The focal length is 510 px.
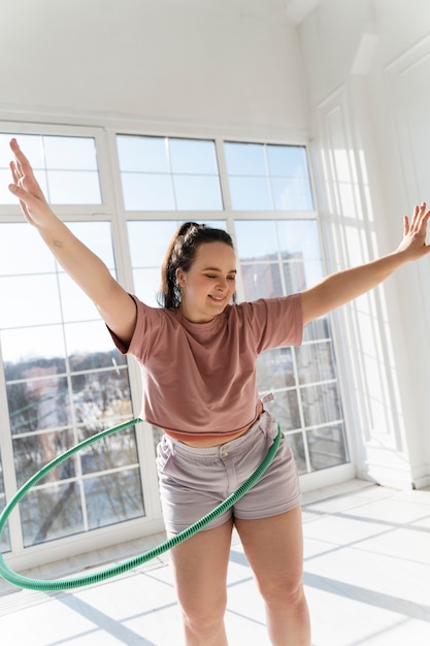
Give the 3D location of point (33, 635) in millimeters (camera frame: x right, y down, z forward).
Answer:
(-893, 1536, 2500)

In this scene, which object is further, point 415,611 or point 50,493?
point 50,493

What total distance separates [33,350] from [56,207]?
1.03 m

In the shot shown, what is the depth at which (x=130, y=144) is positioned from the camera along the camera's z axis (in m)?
3.96

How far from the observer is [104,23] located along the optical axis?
380 centimetres

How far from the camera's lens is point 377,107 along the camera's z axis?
4062 mm

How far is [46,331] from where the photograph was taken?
3578mm

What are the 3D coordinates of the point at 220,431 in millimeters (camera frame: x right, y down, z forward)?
(14, 299, 1396)

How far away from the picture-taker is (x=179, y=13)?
4.07 meters

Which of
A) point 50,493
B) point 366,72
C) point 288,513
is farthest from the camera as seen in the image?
point 366,72

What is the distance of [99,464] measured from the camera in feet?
11.9

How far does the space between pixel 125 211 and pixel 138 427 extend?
1.64 m

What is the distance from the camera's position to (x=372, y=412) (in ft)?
13.8

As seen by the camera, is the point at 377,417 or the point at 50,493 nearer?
the point at 50,493

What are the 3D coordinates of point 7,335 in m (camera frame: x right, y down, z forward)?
(-1.42, 0.09, 3.47)

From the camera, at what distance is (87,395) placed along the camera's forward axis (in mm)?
3650

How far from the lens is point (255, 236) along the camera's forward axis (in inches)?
171

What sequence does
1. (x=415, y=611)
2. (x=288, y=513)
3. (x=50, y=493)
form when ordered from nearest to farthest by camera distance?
(x=288, y=513)
(x=415, y=611)
(x=50, y=493)

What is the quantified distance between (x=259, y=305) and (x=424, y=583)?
1.83 m

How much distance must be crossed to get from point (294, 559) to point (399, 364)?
2.88 meters

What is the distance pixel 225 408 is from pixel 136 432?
2488 millimetres

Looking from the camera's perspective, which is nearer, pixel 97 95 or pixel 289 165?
pixel 97 95

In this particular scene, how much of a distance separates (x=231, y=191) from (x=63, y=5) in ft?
5.97
